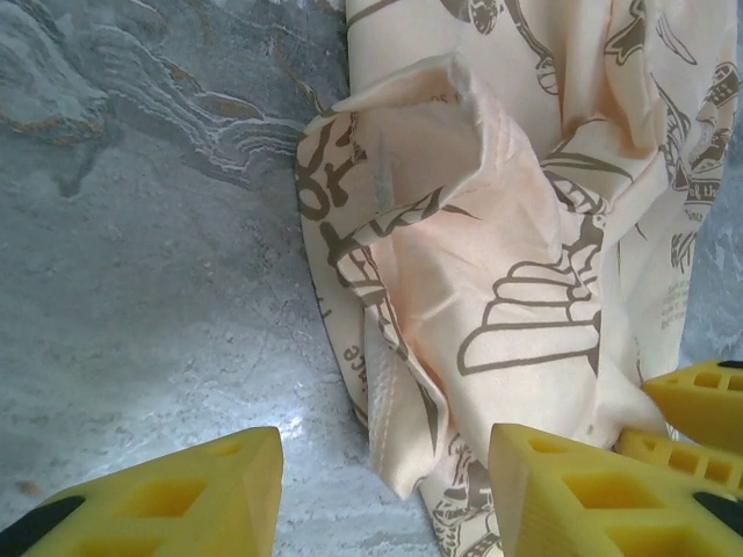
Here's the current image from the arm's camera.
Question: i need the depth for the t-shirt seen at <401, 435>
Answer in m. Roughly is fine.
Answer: 0.13m or so.

